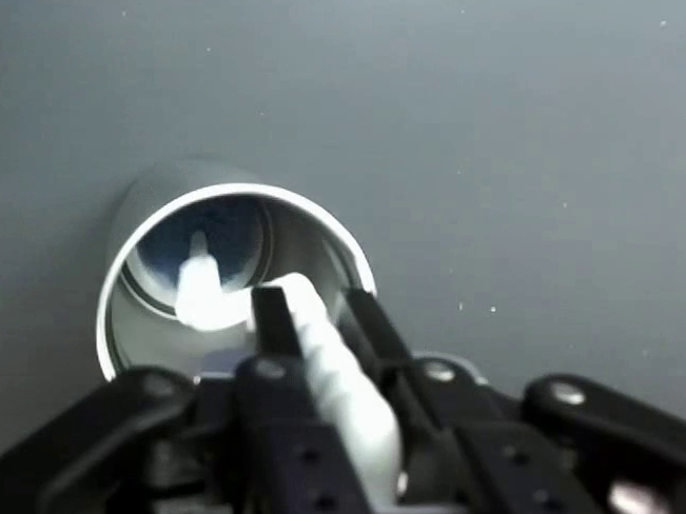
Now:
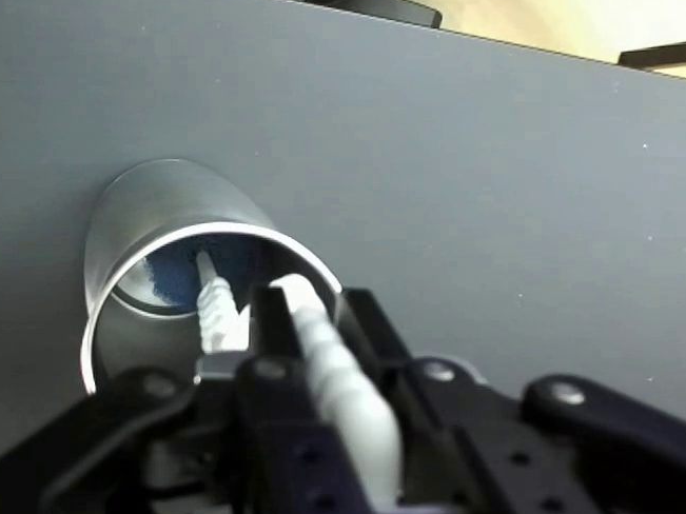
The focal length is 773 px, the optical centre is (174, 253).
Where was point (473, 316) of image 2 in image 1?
[519, 235]
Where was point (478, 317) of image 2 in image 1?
[525, 235]
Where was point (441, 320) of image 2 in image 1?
[486, 246]
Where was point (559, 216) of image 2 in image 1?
[586, 115]
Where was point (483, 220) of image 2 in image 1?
[507, 135]
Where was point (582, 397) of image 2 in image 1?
on the gripper
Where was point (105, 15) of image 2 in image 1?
[86, 8]
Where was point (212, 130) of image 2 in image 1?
[213, 99]
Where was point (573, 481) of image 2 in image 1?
on the gripper
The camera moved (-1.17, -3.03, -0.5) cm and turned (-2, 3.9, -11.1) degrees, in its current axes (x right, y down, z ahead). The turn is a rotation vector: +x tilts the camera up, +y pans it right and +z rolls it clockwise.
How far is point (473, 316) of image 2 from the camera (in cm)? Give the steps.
In image 1: (519, 235)
Lens distortion: small
Without the rotation = (519, 235) rotated by (2, -3.9, 11.1) degrees = (458, 269)
Parallax in y = 269 - 316 = -47 px
Pixels from centre = 269 - 253 = 16 px
Depth = (focal length * move down - pixels from centre * move ahead) / parallax = (773 * (-3.03) - 16 * (-0.5)) / (-47) = (-2342.19 - (-8)) / (-47) = -2334.19 / (-47) = 49.7 cm
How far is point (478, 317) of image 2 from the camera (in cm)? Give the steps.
In image 1: (525, 235)
Lens distortion: small
Without the rotation = (525, 235) rotated by (2, -3.9, 11.1) degrees = (463, 270)
Parallax in y = 270 - 317 = -47 px
Pixels from centre = 270 - 253 = 17 px
Depth = (focal length * move down - pixels from centre * move ahead) / parallax = (773 * (-3.03) - 17 * (-0.5)) / (-47) = (-2342.19 - (-8.5)) / (-47) = -2333.69 / (-47) = 49.7 cm
